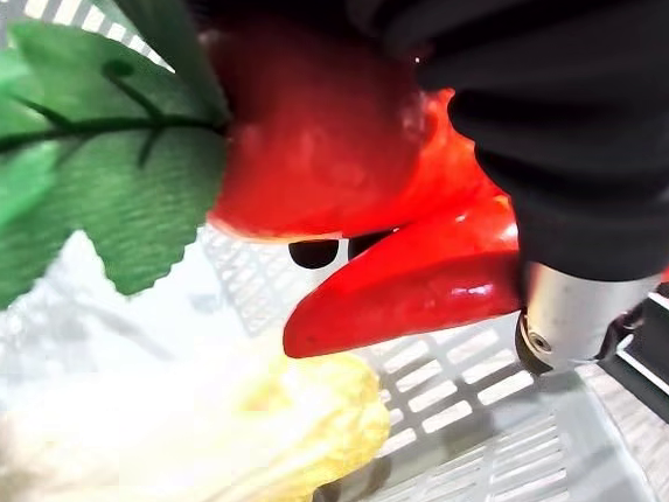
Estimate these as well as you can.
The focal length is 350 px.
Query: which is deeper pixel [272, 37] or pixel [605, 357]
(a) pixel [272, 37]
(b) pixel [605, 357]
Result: (b) pixel [605, 357]
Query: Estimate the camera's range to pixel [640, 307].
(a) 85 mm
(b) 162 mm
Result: (a) 85 mm
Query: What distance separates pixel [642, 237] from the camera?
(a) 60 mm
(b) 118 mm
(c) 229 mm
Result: (a) 60 mm
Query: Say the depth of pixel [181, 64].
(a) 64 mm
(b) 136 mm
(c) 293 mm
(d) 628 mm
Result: (a) 64 mm
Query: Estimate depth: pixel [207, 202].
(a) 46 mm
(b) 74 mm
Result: (b) 74 mm
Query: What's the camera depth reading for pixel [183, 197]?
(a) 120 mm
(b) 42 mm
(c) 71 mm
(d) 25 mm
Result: (c) 71 mm
